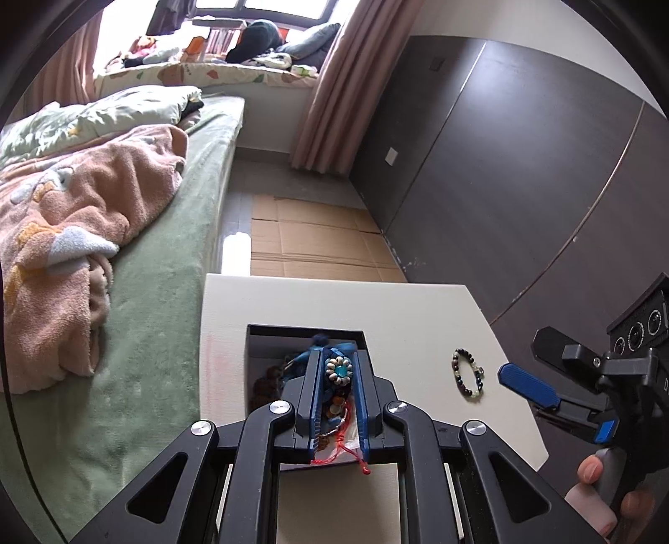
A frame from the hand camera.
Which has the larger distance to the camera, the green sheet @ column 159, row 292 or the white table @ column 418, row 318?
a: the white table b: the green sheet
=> a
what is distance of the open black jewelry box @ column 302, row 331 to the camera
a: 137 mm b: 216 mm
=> b
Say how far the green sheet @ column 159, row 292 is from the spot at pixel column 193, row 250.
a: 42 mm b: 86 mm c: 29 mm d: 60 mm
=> b
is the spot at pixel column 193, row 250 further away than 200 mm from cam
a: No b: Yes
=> b
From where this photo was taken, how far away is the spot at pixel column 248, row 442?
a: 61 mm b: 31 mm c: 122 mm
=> a
